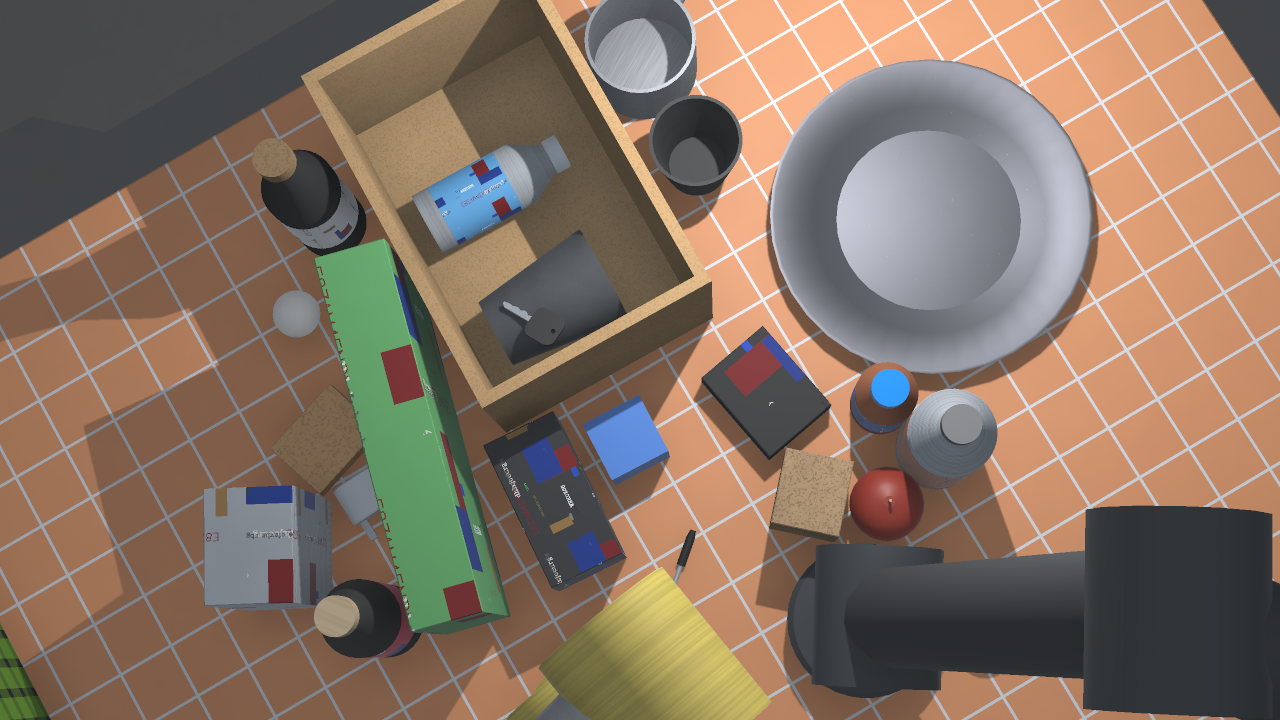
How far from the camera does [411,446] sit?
58.44 inches

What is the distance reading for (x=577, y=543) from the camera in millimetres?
1583

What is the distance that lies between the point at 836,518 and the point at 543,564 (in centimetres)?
23.6

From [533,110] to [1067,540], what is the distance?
58.0 centimetres

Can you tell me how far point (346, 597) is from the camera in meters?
1.443

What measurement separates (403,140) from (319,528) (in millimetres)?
345

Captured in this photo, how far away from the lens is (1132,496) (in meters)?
1.648

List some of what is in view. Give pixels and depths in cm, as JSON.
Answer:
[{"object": "bottle", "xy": [365, 620], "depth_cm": 146.9}, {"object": "key", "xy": [540, 324], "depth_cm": 160.2}]

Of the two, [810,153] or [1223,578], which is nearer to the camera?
[1223,578]

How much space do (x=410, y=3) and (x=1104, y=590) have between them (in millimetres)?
1863

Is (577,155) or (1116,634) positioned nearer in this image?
(1116,634)

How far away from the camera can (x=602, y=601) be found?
65.08 inches

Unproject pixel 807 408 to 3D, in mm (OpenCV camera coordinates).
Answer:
(138, 40, 1640)

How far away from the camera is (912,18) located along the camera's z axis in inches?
67.52

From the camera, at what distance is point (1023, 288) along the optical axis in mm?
1666

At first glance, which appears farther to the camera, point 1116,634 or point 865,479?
point 865,479

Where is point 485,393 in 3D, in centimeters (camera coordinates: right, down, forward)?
(-11.8, 2.5, 151.1)

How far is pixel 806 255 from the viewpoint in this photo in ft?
5.492
